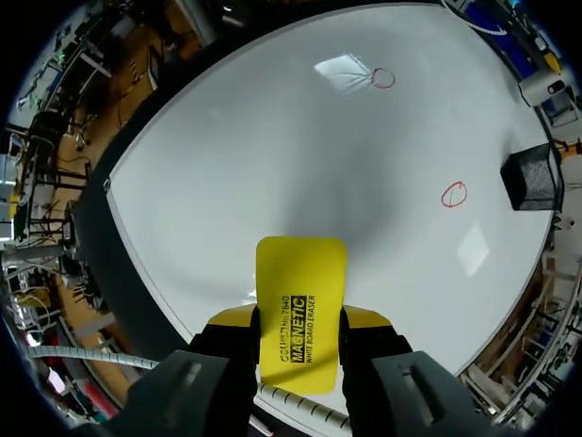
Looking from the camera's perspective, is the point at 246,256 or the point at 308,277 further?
the point at 246,256

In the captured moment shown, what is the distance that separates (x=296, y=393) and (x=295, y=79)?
0.277 meters

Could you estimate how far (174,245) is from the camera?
0.190m

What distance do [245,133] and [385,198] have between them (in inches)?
5.99

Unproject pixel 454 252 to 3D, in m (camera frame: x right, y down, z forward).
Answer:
(0.181, 0.038, 0.164)

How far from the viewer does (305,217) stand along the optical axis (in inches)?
7.04

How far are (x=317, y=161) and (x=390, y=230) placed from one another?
95 mm

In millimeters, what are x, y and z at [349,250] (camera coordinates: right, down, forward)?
(54, 29, 175)

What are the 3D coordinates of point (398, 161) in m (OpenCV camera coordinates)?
(0.107, -0.058, 0.171)

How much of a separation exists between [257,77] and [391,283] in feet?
0.871

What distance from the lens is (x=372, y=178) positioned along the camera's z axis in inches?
6.85

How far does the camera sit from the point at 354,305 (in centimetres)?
17.3

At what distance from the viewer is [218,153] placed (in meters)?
0.187

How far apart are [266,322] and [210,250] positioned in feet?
0.391

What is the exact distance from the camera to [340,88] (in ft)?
0.581

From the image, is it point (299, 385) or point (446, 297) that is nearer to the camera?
point (299, 385)

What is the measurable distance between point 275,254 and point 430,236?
0.167 m

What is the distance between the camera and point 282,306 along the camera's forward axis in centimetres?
9.1

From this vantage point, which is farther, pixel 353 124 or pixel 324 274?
pixel 353 124

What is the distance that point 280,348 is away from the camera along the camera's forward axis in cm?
8.8

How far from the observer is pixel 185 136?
0.628ft
